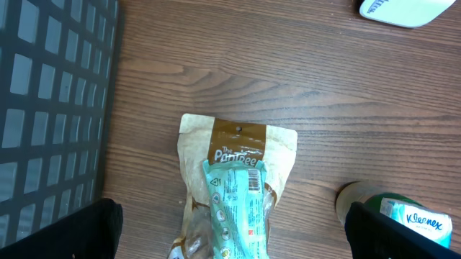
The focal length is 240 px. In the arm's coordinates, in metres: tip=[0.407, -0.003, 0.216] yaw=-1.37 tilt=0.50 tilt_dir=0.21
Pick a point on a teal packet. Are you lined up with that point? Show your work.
Teal packet: at (235, 180)
Spot straight below the gripper: (231, 164)
Error right in the image ≈ 0.005 m
Error up in the image ≈ -0.016 m
Image right, in the arm's axes = (cos(yaw), sin(yaw)) = (cos(-1.37), sin(-1.37)) = (0.199, -0.980)
Image up, in the arm's axes = (-sin(yaw), cos(yaw)) = (0.980, 0.199)
Move = error right × image right + error up × image up = 0.005 × (0.199, -0.980) + (-0.016) × (0.980, 0.199) = (-0.015, -0.008) m
Goal = tip + move = (0.407, -0.003) + (-0.015, -0.008) = (0.392, -0.011) m
Length of the move = √((-0.015)² + (-0.008)²) = 0.017 m
Lined up (within 0.02 m)? 0.017 < 0.02, so yes
